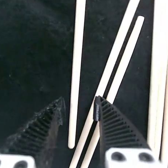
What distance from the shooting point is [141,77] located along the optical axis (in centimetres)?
13.0

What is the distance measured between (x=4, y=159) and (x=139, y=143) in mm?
65

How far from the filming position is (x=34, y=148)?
84 millimetres

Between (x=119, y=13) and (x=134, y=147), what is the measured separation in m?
0.087

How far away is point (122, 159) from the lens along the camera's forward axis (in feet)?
0.251

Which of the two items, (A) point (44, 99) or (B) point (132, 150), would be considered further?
(A) point (44, 99)

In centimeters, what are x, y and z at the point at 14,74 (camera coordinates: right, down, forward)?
(-5.2, -0.7, 12.1)

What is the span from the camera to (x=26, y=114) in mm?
130

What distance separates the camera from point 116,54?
0.123 m

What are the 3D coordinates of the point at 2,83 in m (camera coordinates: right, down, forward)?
(-0.061, -0.001, 0.121)

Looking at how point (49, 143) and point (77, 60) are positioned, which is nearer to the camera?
point (49, 143)

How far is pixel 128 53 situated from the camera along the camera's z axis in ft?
0.408

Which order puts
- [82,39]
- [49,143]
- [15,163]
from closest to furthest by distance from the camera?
[15,163]
[49,143]
[82,39]

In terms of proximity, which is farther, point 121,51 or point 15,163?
point 121,51

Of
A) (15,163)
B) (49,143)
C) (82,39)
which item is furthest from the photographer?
(82,39)

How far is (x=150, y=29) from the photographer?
12.1 centimetres

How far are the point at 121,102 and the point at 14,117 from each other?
0.086 m

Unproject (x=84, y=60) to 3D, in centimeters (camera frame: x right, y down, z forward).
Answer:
(0.0, -1.7, 12.3)

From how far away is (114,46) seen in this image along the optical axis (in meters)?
0.122

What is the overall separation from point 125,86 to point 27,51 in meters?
0.079

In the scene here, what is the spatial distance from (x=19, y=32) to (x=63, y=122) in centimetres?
7.6

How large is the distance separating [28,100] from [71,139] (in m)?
0.048

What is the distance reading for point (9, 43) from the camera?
0.376 feet
